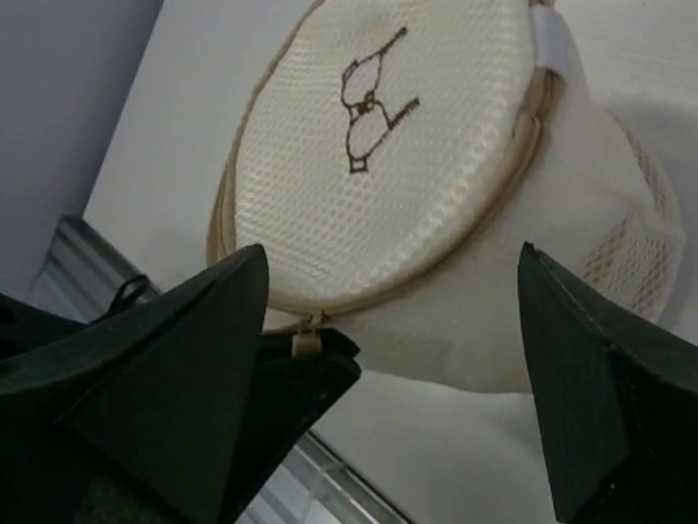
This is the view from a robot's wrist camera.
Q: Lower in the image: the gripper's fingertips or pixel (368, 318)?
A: pixel (368, 318)
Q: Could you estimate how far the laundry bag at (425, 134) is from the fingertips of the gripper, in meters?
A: 0.054
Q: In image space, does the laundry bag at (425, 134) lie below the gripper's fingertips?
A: no
